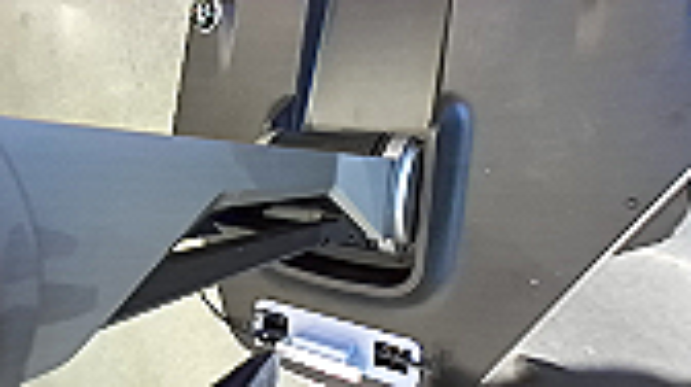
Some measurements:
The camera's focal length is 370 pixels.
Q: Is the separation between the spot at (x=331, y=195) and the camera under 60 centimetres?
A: Yep.
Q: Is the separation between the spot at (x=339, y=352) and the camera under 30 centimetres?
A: Nope.
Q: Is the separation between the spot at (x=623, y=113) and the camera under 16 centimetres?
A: Nope.
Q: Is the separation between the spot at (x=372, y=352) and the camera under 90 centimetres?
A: Yep.
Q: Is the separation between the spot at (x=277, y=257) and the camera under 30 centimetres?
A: Yep.
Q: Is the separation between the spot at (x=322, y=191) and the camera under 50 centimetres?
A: Yep.
